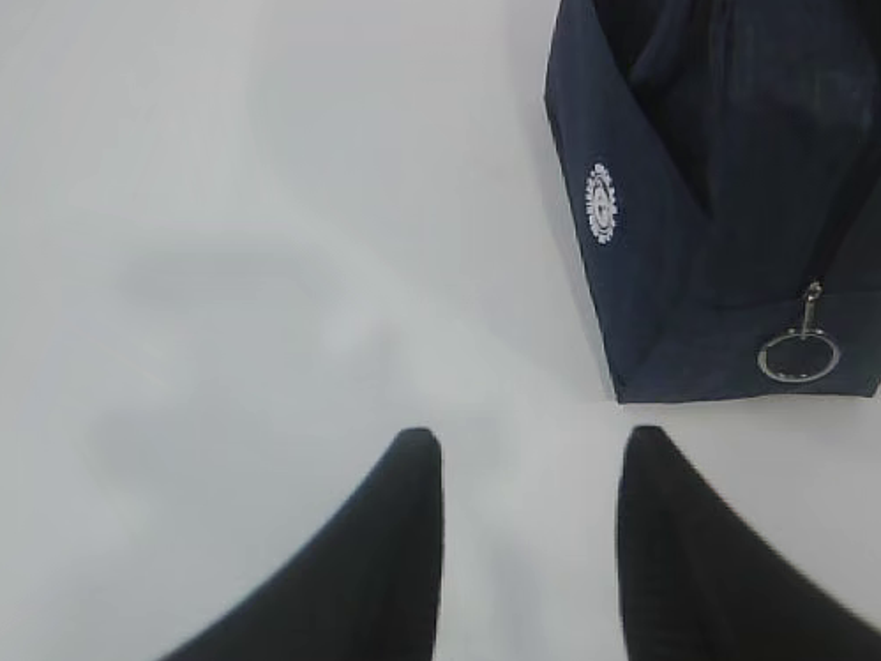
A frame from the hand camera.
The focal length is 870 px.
In a per-half count of items, which half's total, right or left, does the bag at (798, 59) not add to?
Left.
If the bag at (798, 59) were dragged vertically to the bottom of the photo, would the bottom-left quarter contain it?
No.
